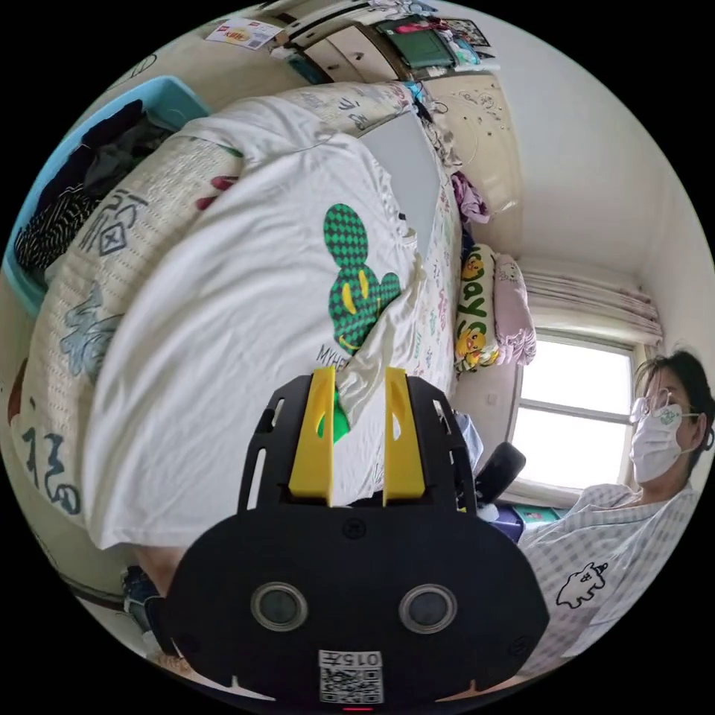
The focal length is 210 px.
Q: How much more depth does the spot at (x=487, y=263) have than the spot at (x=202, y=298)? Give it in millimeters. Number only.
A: 1196
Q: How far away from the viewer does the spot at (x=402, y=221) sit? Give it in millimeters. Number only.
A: 477
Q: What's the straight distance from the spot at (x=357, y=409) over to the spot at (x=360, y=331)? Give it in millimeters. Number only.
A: 140
